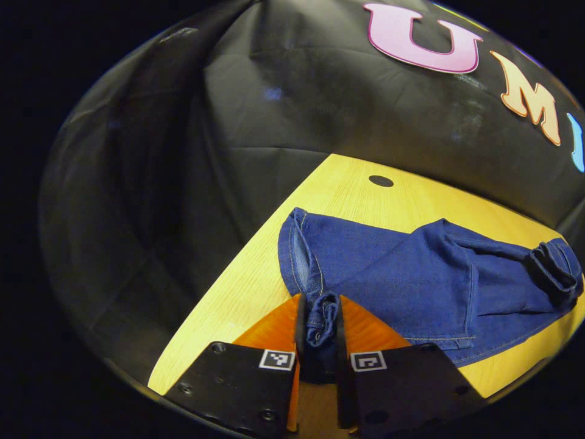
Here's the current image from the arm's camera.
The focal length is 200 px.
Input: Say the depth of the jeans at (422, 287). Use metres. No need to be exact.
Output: It's roughly 0.14 m from the lens.
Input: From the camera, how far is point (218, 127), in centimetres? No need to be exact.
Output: Around 52 cm.
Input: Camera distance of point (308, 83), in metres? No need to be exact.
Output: Around 0.39 m.
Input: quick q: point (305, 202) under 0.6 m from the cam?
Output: yes
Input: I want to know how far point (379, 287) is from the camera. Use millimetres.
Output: About 142 mm.
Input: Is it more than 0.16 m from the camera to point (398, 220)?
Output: yes
